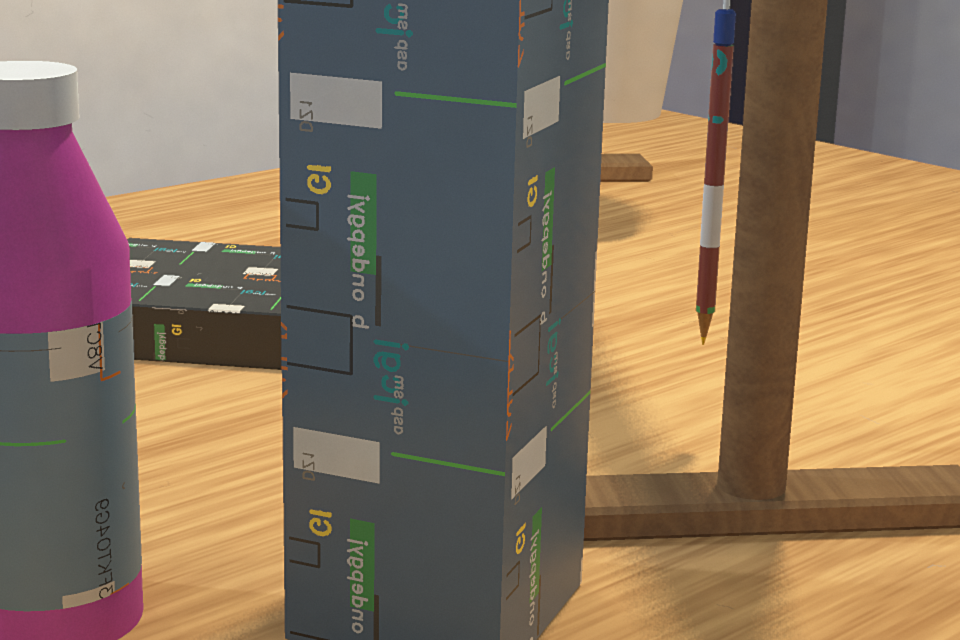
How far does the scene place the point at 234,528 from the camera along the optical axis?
56.6 centimetres

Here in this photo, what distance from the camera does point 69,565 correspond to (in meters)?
0.475

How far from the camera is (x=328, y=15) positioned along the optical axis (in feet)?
1.424

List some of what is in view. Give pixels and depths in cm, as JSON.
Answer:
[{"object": "pen", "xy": [715, 167], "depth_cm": 61.1}]

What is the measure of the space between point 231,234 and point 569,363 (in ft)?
1.505

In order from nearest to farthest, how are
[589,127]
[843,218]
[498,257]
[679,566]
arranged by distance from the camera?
[498,257] → [589,127] → [679,566] → [843,218]

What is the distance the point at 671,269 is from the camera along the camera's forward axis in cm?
87.3

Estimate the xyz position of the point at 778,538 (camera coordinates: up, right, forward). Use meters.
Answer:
(-0.072, 0.098, 0.568)

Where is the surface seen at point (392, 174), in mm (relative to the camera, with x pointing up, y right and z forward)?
(37, -22, 440)

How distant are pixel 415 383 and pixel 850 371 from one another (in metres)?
0.326

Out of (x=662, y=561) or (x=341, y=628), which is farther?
(x=662, y=561)

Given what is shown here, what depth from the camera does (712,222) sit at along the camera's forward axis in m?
0.617

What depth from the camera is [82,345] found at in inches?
18.08

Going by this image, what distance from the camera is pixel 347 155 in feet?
1.453

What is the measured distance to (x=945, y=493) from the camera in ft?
1.894

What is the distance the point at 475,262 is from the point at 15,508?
0.144m

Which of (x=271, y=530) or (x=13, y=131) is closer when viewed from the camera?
(x=13, y=131)

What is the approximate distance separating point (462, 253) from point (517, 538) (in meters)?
0.083
